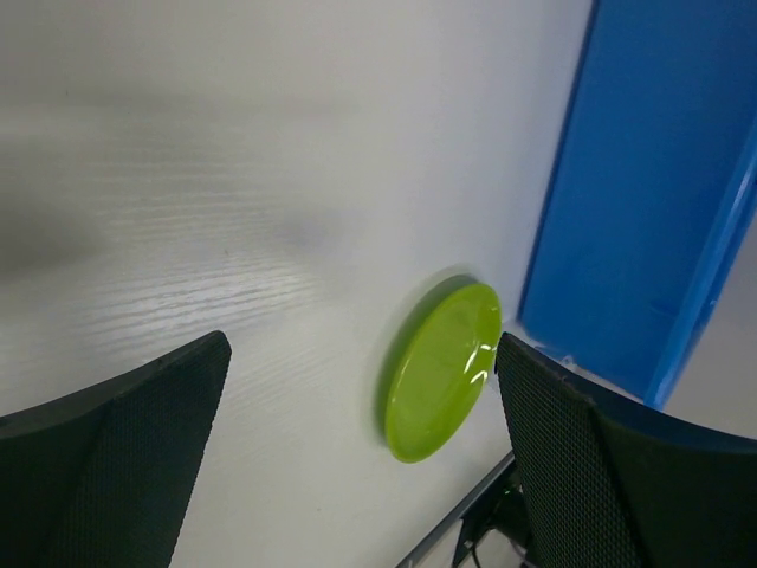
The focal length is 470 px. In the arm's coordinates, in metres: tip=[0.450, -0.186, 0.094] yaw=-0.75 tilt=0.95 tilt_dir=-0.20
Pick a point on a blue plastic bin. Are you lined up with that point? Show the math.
Blue plastic bin: at (651, 207)
Going straight down, the gripper lands at: (224, 275)
Gap right in the picture ~ 0.315 m
Gap up in the picture ~ -0.017 m, ignoring height (the point only appears above the landing spot because of the viewpoint)
Picture right, in the arm's axes = (cos(yaw), sin(yaw)) = (cos(-0.75), sin(-0.75)) = (0.732, -0.682)
Picture up, in the arm's axes = (-sin(yaw), cos(yaw)) = (0.682, 0.732)
Move = gap right * picture right + gap up * picture up = 0.315 * (0.732, -0.682) + (-0.017) * (0.682, 0.732) = (0.219, -0.227) m
Goal = tip + move = (0.450, -0.186) + (0.219, -0.227) = (0.669, -0.413) m
Length of the move = sqrt(0.219**2 + (-0.227)**2) = 0.315 m
Lined up (within 0.02 m)? 0.315 >= 0.02, so no
